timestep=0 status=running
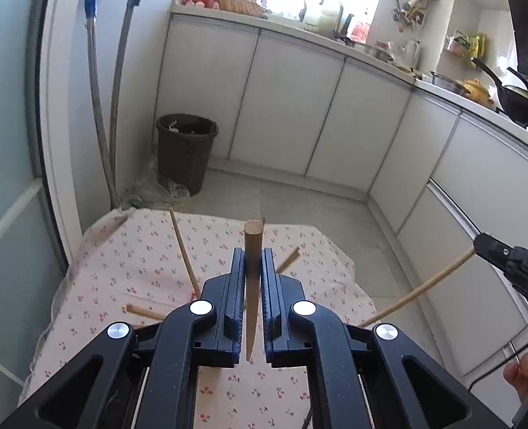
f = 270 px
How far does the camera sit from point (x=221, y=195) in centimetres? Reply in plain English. From the viewpoint of this photo, point (x=221, y=195) is 119.0 centimeters away.
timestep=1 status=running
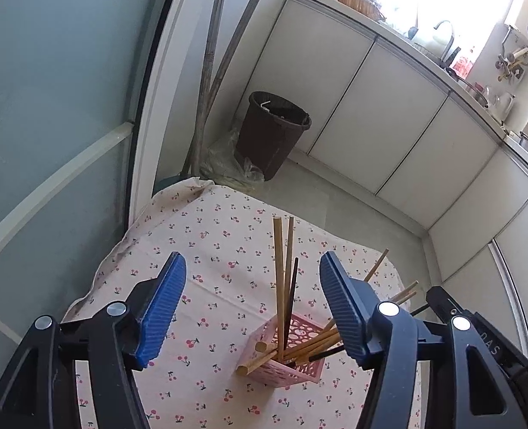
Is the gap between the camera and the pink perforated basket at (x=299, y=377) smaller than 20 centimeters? No.
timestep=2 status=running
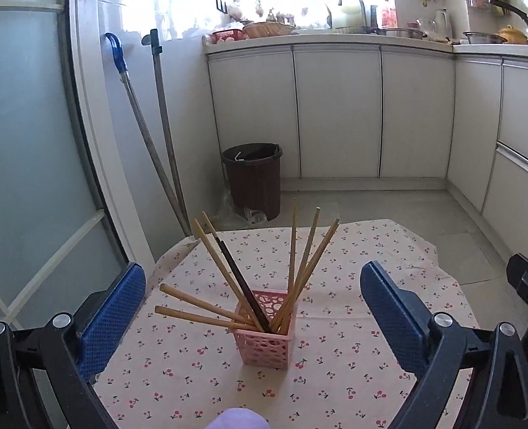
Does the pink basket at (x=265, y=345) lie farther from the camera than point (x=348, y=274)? No.
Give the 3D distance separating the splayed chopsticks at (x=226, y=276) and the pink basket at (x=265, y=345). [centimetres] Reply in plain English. The direct distance between the splayed chopsticks at (x=226, y=276) and the pink basket at (x=265, y=345) works out to 10.3 centimeters.
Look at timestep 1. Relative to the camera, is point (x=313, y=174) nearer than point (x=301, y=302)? No.
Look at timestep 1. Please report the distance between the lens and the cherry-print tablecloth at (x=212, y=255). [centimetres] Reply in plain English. Seen from the camera, the cherry-print tablecloth at (x=212, y=255) lies at a depth of 43.3 centimeters.
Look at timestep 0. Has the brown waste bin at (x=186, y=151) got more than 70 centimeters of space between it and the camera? Yes.
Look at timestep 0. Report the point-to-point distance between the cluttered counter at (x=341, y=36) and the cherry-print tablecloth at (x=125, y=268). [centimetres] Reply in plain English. From the cluttered counter at (x=341, y=36) to the cherry-print tablecloth at (x=125, y=268) it is 153.0 centimeters.
